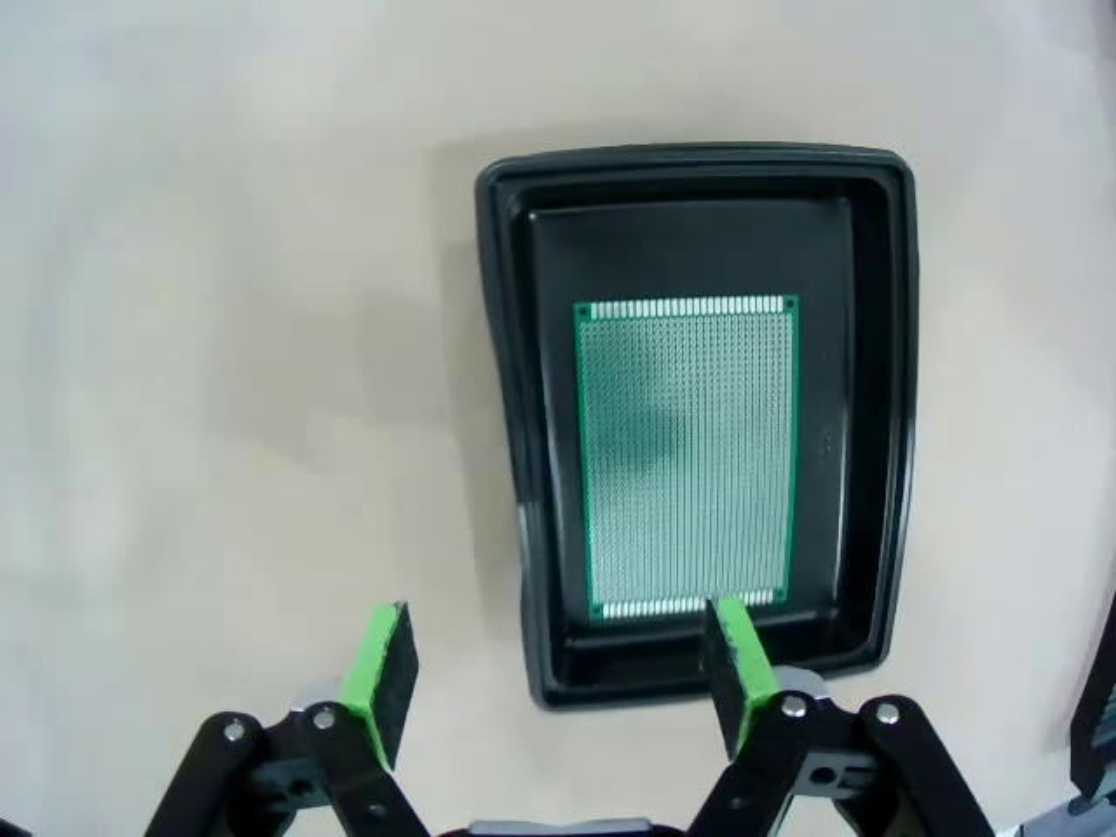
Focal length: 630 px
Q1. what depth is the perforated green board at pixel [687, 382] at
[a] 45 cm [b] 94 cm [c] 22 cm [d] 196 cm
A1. [c]

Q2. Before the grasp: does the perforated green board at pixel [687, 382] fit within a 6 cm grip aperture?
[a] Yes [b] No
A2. [b]

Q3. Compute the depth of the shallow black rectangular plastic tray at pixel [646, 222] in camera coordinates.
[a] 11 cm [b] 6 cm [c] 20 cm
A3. [c]

